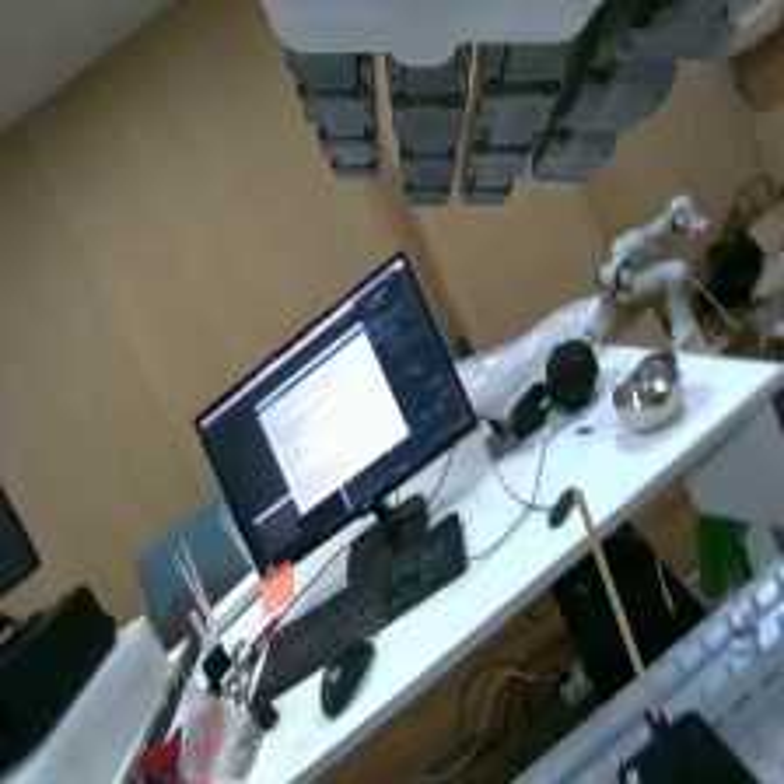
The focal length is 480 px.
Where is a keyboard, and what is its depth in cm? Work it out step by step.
Pixel: (302, 645)
Edges: (259, 675), (460, 541)
Size in pixels = sqrt((460 - 259)^2 + (675 - 541)^2) = 242 px
Real size ≈ 43.3 cm
Depth = focal length * real size / size in pixels = 480 * 43.3 / 242 = 85.9 cm
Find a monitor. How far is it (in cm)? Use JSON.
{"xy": [316, 439], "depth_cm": 104.7}
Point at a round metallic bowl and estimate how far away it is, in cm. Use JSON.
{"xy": [652, 393], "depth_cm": 78.6}
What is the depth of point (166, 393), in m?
2.611
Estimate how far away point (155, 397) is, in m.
2.608
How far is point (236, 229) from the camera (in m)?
2.573
